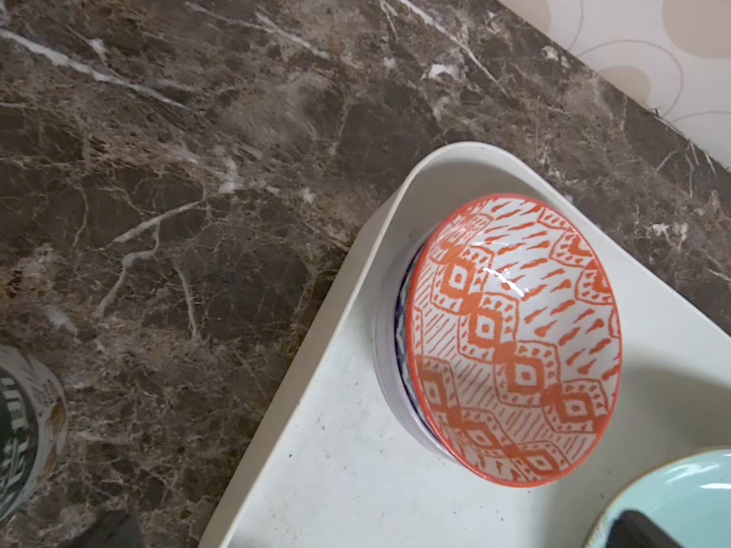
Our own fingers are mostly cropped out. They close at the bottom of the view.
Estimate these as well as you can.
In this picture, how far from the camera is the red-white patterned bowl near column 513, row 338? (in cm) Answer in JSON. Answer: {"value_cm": 25.4}
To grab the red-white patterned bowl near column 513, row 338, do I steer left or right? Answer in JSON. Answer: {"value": "right"}
